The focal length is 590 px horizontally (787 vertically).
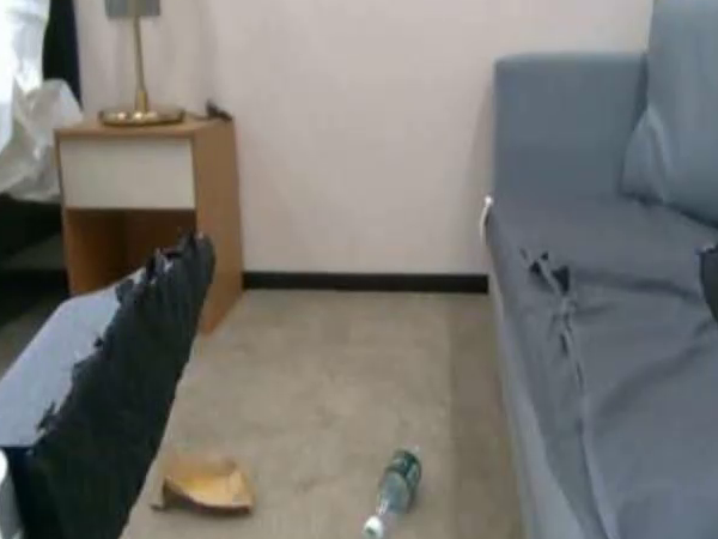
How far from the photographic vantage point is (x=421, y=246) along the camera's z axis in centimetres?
190.9

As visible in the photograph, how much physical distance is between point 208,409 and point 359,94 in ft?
2.913

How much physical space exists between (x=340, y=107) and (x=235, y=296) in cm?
56.9

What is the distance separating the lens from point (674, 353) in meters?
0.688

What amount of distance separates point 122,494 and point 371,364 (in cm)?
145.1

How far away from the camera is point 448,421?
4.210ft

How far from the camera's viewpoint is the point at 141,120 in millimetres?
1646

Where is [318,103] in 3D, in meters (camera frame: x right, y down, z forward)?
(-0.125, -0.398, 1.870)

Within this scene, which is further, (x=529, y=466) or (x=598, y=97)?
(x=598, y=97)

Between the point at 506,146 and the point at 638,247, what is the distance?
651 mm

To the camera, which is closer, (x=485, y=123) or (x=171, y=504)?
(x=171, y=504)

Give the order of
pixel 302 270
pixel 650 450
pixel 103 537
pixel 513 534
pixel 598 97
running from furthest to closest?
pixel 302 270
pixel 598 97
pixel 513 534
pixel 650 450
pixel 103 537

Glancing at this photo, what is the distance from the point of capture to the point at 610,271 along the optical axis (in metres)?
0.927

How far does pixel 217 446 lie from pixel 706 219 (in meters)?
1.117

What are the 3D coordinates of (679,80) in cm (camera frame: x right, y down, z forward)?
(77.2, -34.1, 133.5)

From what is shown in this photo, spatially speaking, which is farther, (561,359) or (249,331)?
(249,331)

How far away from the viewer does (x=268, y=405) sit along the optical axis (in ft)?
4.484

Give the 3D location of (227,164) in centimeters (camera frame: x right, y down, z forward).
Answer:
(-40.4, -24.5, 184.5)

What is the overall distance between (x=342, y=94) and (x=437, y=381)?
0.791 metres

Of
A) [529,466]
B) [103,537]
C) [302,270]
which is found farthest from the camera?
[302,270]

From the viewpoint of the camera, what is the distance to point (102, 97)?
6.396 feet

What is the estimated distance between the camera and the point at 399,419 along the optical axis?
4.263 feet

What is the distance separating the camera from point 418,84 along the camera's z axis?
5.953 feet
